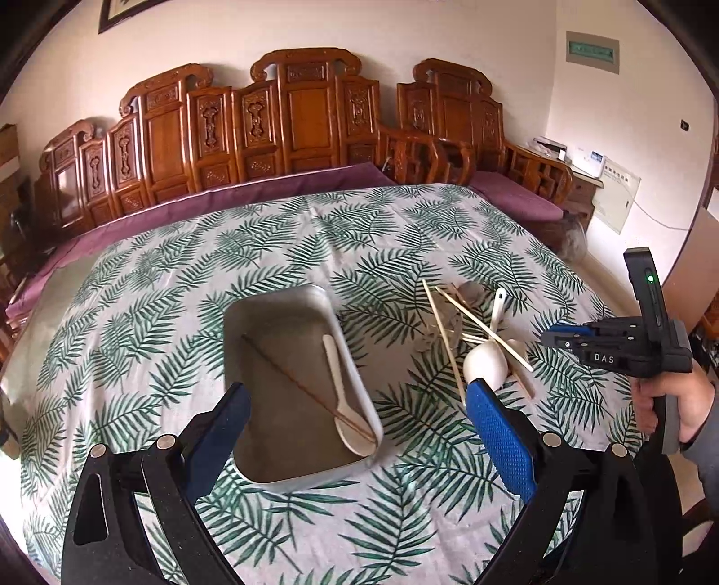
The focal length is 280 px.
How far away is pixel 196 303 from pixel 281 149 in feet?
3.36

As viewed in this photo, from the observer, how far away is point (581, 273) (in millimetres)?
1362

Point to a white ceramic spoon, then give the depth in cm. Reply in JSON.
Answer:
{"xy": [488, 356], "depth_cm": 28.8}

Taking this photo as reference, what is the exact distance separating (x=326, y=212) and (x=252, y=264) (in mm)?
229

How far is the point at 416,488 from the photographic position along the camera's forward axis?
0.21m

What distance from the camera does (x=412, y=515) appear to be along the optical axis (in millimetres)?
189

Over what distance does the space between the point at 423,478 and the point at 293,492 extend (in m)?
0.12

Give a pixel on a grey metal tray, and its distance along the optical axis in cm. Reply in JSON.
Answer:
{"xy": [265, 315], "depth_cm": 32.8}

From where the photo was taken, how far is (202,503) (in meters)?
0.18

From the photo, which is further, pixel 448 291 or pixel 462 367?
pixel 448 291

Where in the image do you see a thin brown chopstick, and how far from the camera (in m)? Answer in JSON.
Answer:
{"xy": [305, 389], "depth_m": 0.280}

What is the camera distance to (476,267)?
1.491 feet

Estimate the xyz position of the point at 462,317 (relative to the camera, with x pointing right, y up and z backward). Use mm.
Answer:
(142, -15, -362)

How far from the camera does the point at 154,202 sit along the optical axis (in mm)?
1011

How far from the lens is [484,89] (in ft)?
3.67

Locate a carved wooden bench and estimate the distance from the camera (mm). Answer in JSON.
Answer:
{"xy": [288, 117], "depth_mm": 1027}

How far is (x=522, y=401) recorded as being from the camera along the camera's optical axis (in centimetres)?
26.9

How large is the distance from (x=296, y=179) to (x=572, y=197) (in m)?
1.52

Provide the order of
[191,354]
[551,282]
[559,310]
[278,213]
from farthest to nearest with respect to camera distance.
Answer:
[278,213] → [551,282] → [559,310] → [191,354]

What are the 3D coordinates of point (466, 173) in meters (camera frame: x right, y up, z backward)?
(0.372, 0.460, -0.826)

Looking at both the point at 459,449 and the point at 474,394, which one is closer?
the point at 474,394

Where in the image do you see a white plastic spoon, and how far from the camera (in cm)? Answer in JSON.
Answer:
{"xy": [342, 396], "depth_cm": 27.0}
